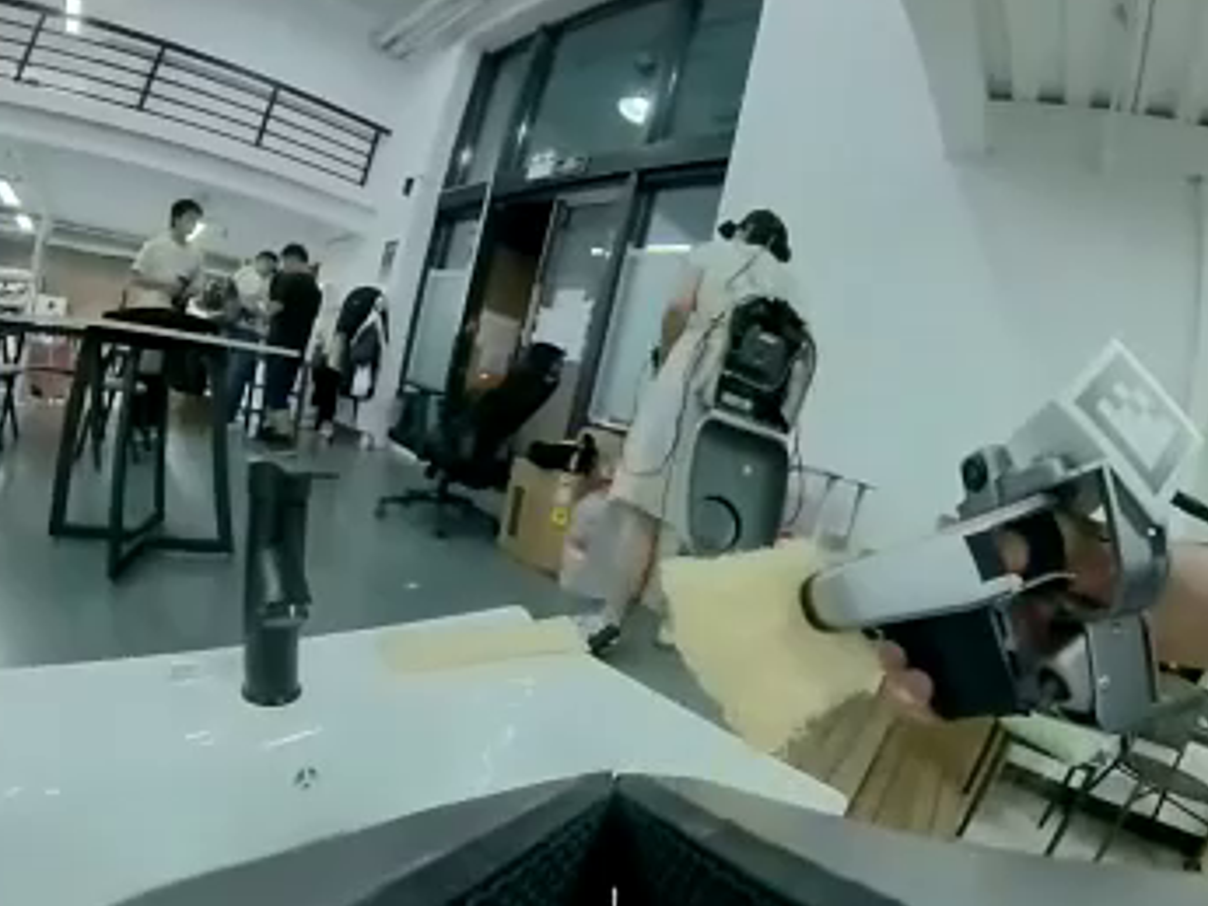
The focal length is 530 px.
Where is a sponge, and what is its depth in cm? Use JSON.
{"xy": [765, 662], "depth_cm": 19.7}
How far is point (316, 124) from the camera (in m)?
4.372
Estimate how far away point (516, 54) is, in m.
4.162
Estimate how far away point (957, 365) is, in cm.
199.9
